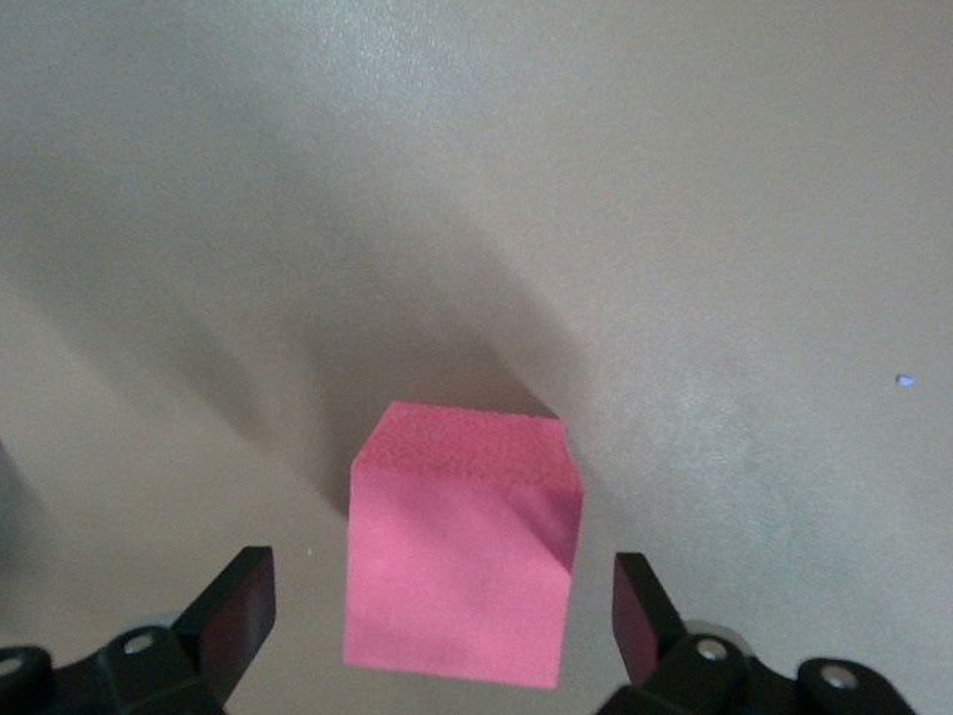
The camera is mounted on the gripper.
A grasp on the block at (460, 560) requires a jaw opening of about 58mm.
The distance from the camera to the block at (460, 560) is 148mm.
